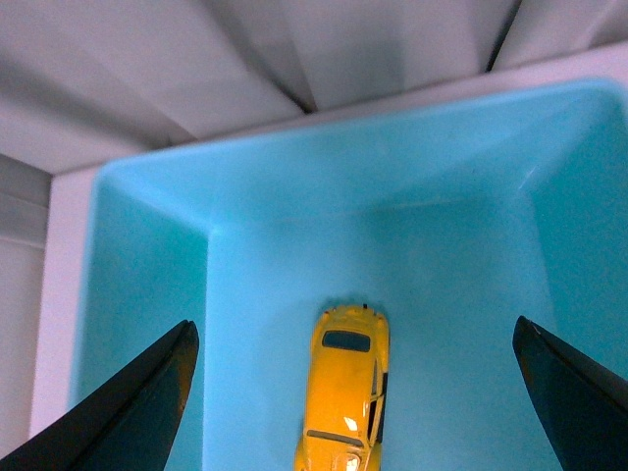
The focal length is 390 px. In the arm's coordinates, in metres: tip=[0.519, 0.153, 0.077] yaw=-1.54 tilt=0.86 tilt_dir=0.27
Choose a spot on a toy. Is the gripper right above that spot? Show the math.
Toy: at (344, 402)
Where the gripper would land: (383, 346)
Offset right in the image ~ -0.019 m
Offset up in the image ~ -0.029 m
Image right, in the arm's axes = (cos(yaw), sin(yaw)) = (cos(-1.54), sin(-1.54)) = (0.031, -1.000)
Image up, in the arm's axes = (-sin(yaw), cos(yaw)) = (1.000, 0.031)
Move = offset right * image right + offset up * image up = -0.019 * (0.031, -1.000) + (-0.029) * (1.000, 0.031) = (-0.030, 0.018) m
Target = tip + move = (0.519, 0.153) + (-0.030, 0.018) = (0.489, 0.171) m
Distance to move = sqrt((-0.030)**2 + 0.018**2) = 0.035 m
Lined up (within 0.02 m)? 0.035 >= 0.02, so no
